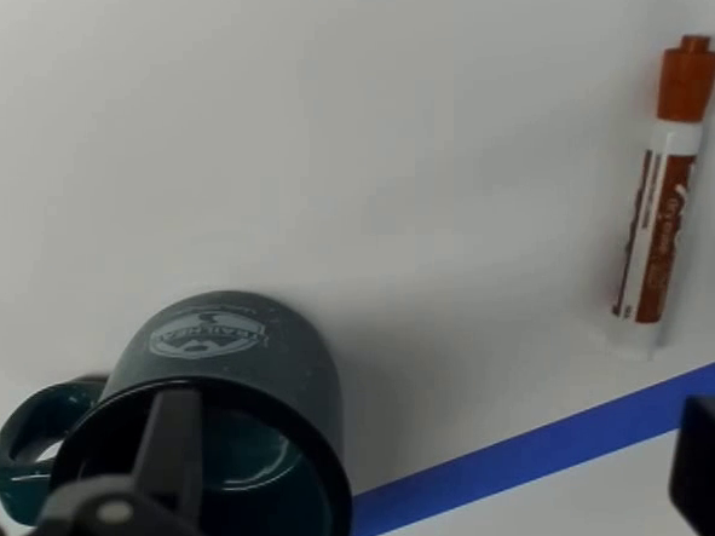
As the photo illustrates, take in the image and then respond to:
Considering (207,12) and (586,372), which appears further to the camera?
(586,372)

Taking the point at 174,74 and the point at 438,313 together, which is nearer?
the point at 174,74

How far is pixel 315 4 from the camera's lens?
1.074 feet

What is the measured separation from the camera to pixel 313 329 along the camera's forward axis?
362 millimetres

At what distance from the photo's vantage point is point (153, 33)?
0.328m

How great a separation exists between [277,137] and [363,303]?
7.6cm

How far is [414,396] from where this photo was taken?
0.383 metres

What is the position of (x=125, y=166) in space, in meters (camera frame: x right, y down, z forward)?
(-0.092, -0.040, 0.344)

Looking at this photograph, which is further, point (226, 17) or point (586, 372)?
point (586, 372)

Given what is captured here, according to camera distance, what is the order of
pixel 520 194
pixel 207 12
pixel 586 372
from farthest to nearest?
pixel 586 372 → pixel 520 194 → pixel 207 12

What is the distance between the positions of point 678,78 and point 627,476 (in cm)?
17.1

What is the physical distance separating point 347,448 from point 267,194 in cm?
12.0

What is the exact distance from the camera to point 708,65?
33.1cm

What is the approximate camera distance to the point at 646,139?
349 mm

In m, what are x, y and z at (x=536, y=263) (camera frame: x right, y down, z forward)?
(0.070, -0.001, 0.364)

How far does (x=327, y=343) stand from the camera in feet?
1.222

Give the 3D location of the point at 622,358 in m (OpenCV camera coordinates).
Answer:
(0.108, 0.038, 0.379)

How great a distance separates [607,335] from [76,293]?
0.722ft

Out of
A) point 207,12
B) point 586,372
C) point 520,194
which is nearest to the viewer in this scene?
point 207,12

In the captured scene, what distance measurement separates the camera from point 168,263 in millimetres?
359

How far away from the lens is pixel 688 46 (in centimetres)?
33.2

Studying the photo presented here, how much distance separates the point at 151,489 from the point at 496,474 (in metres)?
0.295

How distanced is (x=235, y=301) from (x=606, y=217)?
14.8 cm
